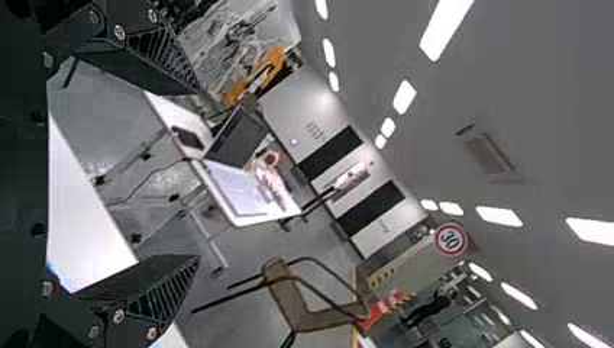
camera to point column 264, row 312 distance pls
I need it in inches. The depth is 92.8 inches.
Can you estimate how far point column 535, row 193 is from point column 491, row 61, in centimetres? Roughly 174.2 centimetres in a straight line.
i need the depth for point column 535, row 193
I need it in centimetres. That's 356.1 centimetres.
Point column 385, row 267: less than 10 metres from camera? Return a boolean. True
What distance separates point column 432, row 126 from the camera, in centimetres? 506.9 centimetres from the camera.
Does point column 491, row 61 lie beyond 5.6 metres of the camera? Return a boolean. False
